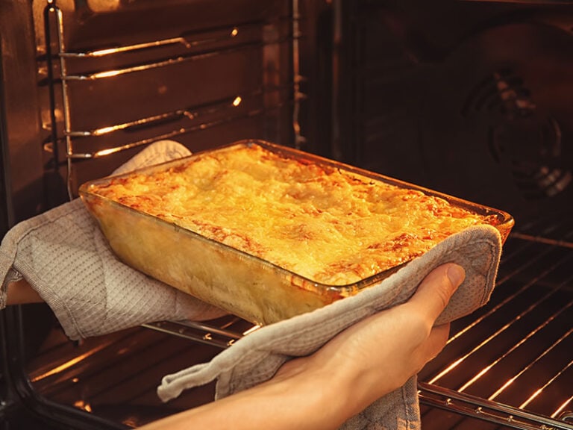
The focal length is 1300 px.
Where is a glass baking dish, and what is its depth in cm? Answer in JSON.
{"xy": [231, 263], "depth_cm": 90.9}
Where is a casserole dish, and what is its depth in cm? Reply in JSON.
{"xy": [271, 227], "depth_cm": 95.7}
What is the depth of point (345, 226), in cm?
95.3
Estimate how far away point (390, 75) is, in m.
1.21
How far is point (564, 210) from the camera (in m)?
1.15
